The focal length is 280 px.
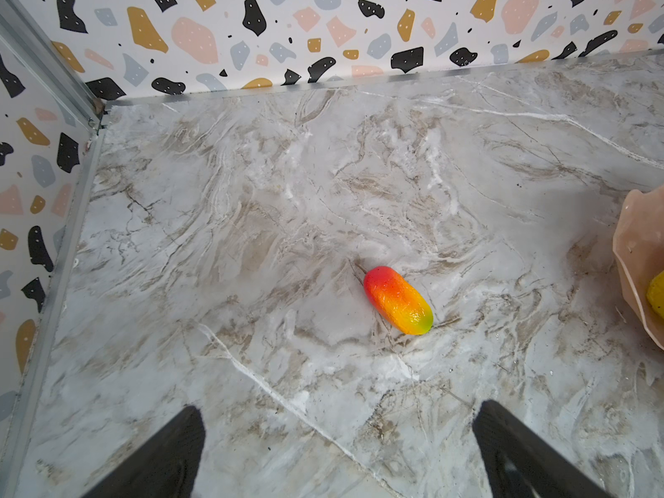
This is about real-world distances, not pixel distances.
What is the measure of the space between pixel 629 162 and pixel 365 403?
47.9 centimetres

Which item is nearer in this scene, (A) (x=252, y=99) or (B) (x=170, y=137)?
(B) (x=170, y=137)

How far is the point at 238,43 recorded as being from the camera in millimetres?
437

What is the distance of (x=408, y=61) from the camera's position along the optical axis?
19.37 inches

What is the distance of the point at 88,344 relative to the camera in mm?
302

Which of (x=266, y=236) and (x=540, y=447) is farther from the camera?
(x=266, y=236)

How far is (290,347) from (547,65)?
59.8 cm

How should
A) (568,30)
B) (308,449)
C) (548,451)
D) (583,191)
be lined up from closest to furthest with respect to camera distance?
(548,451), (308,449), (583,191), (568,30)

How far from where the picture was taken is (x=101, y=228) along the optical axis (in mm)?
362

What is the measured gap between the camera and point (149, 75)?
18.06 inches

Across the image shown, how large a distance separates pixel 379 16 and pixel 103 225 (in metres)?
0.47

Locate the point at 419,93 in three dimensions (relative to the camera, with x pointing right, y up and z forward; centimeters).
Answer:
(14.1, 23.2, 45.6)

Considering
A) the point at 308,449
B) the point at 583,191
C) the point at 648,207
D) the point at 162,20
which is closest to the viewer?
the point at 308,449

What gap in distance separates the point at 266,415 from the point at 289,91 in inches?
16.99

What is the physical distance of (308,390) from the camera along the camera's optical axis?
278 millimetres

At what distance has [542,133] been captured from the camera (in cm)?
41.6

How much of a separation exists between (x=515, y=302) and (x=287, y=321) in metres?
0.26

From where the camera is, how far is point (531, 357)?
0.28 metres

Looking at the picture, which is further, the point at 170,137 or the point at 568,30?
the point at 568,30

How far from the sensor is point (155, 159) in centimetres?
40.7

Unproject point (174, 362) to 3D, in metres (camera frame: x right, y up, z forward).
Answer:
(-0.162, -0.110, 0.292)

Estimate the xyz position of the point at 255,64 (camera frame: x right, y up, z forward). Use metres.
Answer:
(-0.123, 0.276, 0.464)

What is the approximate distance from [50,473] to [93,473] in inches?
1.51
